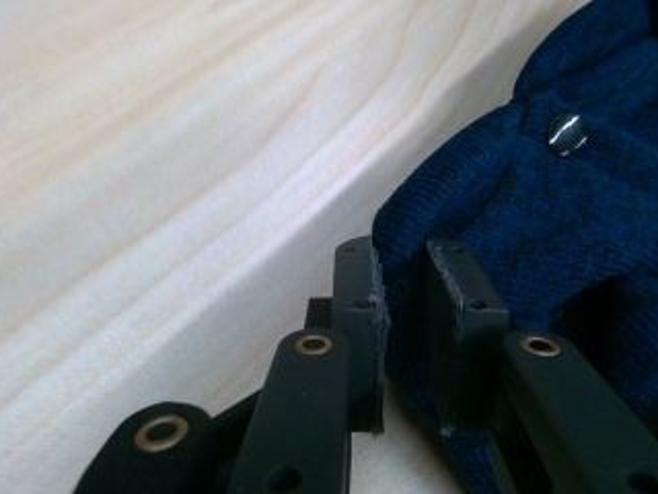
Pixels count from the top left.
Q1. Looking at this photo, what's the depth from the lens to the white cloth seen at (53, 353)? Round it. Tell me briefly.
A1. I don't see a white cloth.

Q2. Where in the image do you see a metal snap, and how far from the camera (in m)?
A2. (566, 134), 0.11 m

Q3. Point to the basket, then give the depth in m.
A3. No basket in view, so I can't say.

